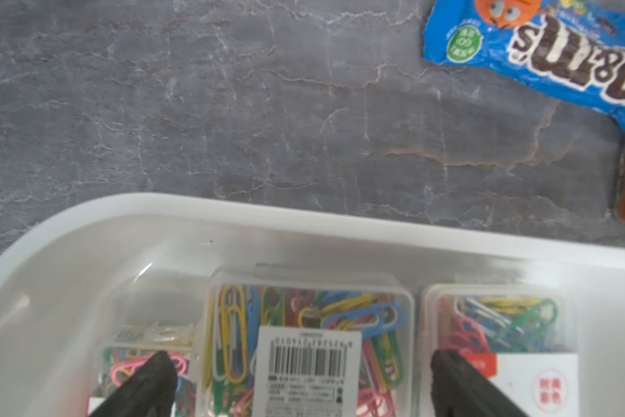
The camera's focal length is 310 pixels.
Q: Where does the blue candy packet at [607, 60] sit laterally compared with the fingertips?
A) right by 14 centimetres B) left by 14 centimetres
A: A
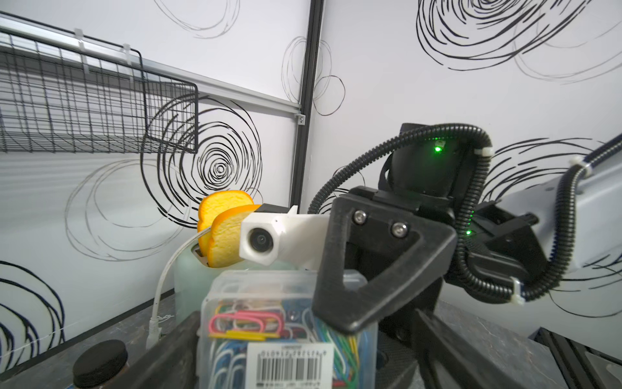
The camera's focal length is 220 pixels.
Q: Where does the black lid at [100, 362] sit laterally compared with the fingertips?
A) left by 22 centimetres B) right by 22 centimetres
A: A
